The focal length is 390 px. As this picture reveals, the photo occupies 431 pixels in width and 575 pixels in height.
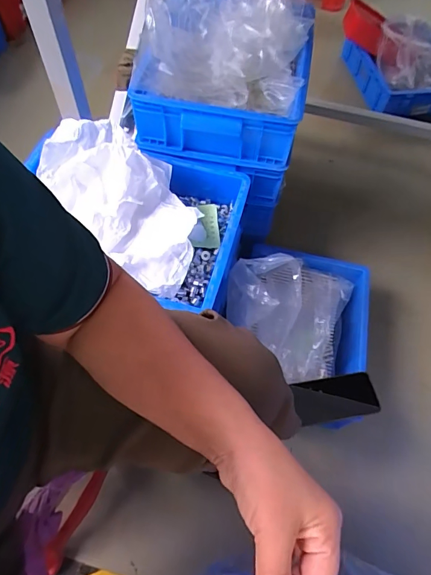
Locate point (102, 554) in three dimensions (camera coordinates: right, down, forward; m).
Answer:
(-0.198, 0.467, 0.691)

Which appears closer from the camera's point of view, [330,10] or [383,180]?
[383,180]

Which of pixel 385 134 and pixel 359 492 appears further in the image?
pixel 385 134

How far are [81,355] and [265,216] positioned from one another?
0.564 meters

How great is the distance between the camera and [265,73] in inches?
29.73

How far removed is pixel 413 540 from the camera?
724 mm

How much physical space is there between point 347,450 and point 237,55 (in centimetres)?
79.7

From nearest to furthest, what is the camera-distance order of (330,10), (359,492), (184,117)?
1. (184,117)
2. (359,492)
3. (330,10)

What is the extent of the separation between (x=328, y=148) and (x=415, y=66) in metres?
0.559

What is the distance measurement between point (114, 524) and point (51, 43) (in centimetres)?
80.7

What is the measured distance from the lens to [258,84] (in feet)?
2.372

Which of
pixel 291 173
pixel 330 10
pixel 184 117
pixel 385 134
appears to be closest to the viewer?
pixel 184 117

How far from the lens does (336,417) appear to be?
70.4 cm

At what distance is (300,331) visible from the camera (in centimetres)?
76.8

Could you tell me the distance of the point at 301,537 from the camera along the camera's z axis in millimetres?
269

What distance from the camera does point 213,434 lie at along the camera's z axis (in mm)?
303

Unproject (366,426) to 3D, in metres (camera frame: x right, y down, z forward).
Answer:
(0.315, 0.290, 0.819)

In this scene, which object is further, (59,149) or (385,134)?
(385,134)

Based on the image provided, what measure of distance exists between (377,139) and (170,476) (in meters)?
1.030

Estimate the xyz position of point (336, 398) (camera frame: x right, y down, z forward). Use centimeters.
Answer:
(21.9, 20.0, 70.9)

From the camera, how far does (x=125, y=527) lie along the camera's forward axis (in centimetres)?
71.5

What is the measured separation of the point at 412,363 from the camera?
0.888 m

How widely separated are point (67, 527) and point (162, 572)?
0.180 metres
